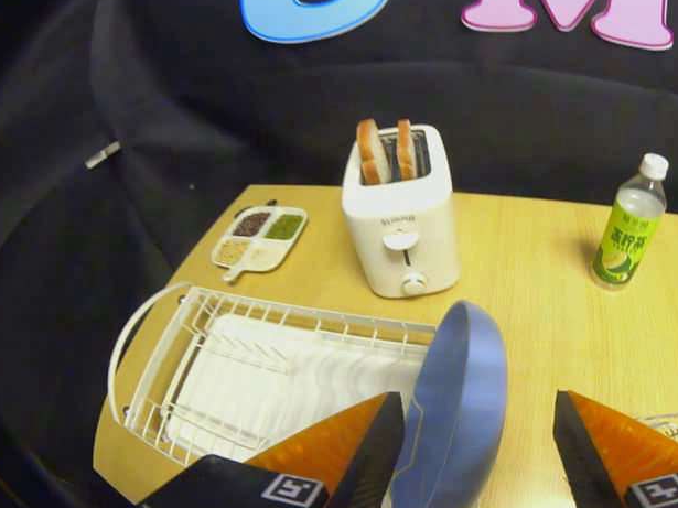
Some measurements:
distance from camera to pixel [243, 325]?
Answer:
Approx. 18.6 in
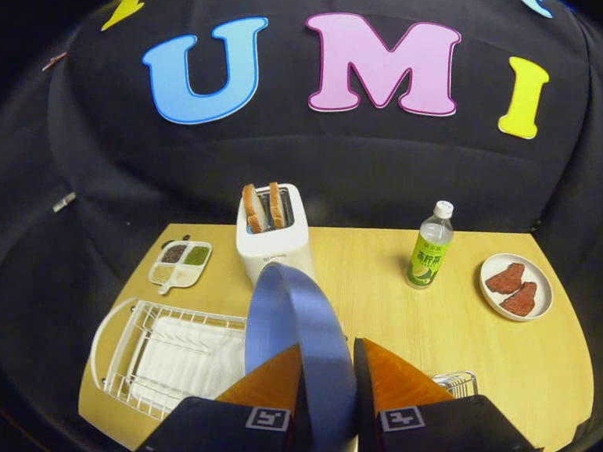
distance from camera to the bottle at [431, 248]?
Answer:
Approx. 15.2 in
